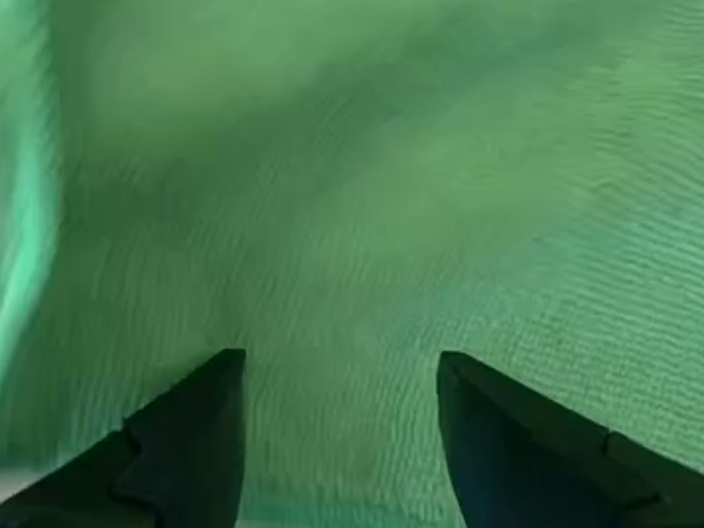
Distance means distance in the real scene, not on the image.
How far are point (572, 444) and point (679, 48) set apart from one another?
0.362 ft

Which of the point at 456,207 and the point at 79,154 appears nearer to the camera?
the point at 79,154

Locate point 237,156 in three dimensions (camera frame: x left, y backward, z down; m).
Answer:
(0.021, -0.115, -0.020)

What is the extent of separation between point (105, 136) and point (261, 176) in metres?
0.028

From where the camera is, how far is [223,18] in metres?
0.114

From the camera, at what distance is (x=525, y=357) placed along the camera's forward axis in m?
0.138

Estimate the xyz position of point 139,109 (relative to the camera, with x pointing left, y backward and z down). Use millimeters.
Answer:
(38, -109, -27)

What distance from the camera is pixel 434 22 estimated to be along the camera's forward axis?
12.8 centimetres

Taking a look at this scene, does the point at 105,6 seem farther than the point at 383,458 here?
No

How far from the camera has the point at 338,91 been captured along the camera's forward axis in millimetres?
121

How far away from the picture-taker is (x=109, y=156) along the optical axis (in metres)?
0.108

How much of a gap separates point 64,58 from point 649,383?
13.7cm

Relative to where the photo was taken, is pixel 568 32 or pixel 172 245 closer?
pixel 172 245

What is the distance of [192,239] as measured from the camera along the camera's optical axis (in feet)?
0.373

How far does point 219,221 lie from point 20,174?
35 mm

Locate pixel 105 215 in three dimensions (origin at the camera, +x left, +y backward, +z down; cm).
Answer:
(4.3, -10.8, -0.8)

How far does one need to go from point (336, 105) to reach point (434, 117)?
0.021 meters

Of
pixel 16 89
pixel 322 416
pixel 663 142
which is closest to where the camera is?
pixel 16 89

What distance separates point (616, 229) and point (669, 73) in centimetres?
3.7

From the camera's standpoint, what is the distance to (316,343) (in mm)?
123

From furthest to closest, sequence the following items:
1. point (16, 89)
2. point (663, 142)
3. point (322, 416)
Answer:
point (663, 142)
point (322, 416)
point (16, 89)

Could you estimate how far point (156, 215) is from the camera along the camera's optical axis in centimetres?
11.1

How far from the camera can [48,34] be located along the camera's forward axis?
0.104m
